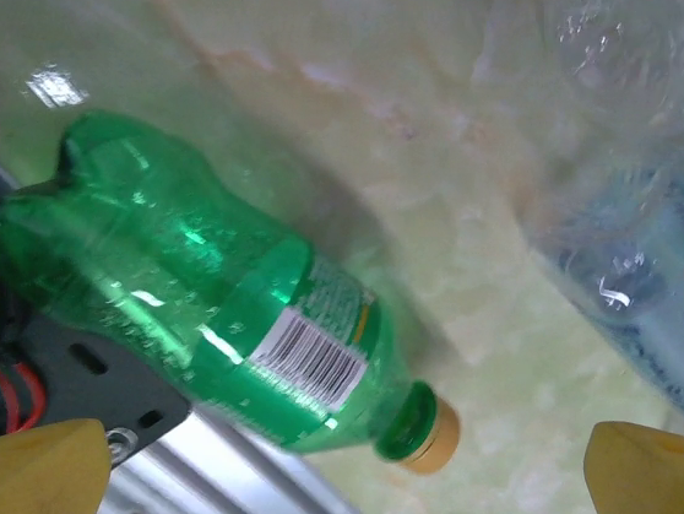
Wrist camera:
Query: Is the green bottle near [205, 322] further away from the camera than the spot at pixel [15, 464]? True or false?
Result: True
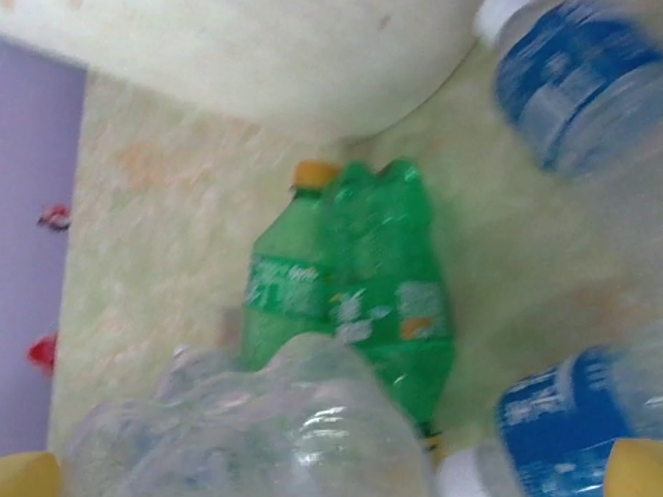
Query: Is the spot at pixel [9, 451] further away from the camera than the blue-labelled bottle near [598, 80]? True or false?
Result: True
